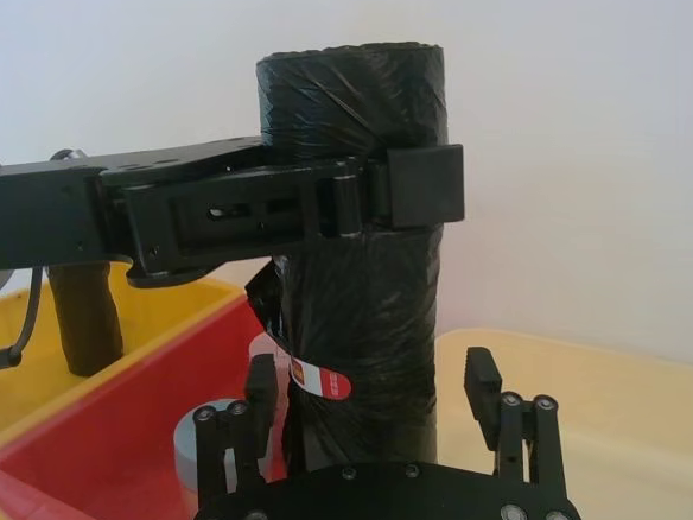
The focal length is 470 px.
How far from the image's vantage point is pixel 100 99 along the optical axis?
52.6 centimetres

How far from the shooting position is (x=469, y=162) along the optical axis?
394 millimetres

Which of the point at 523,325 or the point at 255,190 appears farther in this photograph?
the point at 523,325

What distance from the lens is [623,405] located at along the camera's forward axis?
349mm

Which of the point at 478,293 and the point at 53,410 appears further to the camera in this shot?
the point at 478,293

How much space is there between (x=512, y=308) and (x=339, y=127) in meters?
0.342

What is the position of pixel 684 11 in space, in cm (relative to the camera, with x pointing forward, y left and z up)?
(29.7, -21.8, 16.1)

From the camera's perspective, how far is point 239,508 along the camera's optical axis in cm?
10.4

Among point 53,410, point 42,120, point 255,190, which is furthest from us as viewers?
point 42,120

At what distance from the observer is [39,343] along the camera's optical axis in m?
0.441

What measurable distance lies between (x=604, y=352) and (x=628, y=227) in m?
0.099

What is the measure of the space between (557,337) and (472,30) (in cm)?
26.8

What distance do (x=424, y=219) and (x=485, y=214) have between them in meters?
0.294

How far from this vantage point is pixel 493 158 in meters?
0.384

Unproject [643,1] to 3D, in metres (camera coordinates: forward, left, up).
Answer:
(0.304, -0.197, 0.171)

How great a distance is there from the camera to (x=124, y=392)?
312 mm

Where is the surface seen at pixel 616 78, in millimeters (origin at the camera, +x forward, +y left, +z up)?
(327, -193, 129)

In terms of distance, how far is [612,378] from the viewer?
34.8 cm

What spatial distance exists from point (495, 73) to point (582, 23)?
6.5cm

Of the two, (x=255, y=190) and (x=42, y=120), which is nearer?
(x=255, y=190)

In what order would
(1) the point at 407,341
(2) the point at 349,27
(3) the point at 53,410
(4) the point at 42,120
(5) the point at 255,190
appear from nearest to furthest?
(5) the point at 255,190
(1) the point at 407,341
(3) the point at 53,410
(2) the point at 349,27
(4) the point at 42,120

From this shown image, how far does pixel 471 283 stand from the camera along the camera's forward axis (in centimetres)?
42.9

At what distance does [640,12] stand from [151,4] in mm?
432
